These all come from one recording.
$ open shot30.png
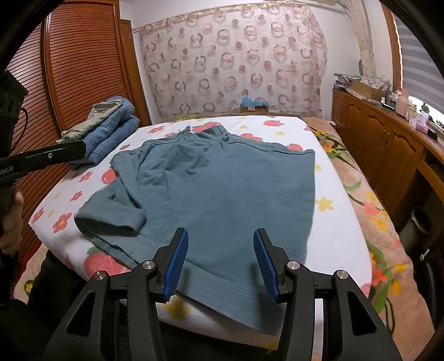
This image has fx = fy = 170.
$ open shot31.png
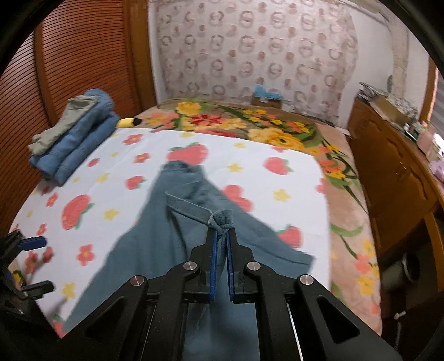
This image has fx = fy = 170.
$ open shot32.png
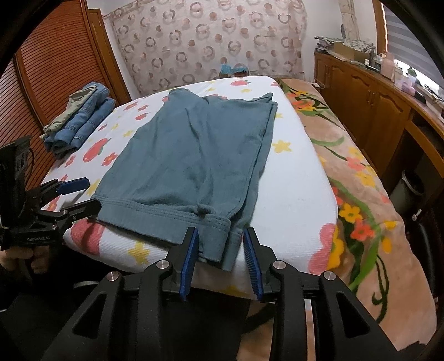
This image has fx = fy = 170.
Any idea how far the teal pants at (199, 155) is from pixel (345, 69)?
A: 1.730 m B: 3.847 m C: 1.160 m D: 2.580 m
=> A
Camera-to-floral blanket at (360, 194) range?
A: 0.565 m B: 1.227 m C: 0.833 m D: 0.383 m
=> D
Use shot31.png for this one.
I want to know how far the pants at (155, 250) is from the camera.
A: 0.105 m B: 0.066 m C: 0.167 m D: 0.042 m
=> C
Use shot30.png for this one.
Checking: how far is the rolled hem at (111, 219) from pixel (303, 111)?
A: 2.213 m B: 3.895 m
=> A
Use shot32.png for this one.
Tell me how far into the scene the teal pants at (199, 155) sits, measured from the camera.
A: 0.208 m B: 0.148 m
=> A
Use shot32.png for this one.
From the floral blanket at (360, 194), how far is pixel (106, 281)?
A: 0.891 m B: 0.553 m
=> B
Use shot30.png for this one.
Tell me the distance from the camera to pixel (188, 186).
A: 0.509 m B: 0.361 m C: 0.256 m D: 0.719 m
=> C
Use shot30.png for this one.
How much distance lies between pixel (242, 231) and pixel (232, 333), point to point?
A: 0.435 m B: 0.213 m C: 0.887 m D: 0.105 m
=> D
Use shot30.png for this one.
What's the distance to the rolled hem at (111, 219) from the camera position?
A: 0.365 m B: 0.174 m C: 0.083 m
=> B
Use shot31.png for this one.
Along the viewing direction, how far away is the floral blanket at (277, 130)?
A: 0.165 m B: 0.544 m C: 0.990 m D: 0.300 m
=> C
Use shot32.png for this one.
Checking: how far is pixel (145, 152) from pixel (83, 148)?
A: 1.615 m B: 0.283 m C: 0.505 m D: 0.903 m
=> B
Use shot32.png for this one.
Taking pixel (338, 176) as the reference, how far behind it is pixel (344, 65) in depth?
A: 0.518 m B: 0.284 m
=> A
